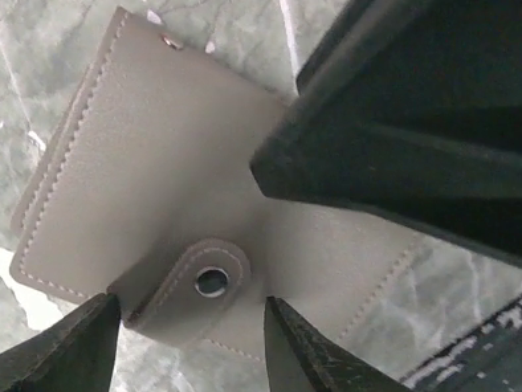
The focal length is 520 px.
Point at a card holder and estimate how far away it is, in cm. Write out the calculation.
Position in the image: (142, 207)
Edges: (159, 339), (280, 100)
Size in the image = sqrt((280 - 159)^2 + (339 - 100)^2) = 268 px
Actual size: about 7.7 cm
Depth = focal length * actual size / size in the image = 520 * 7.7 / 268 = 14.9 cm
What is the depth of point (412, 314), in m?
0.20
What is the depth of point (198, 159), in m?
0.14
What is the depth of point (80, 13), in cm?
13.9
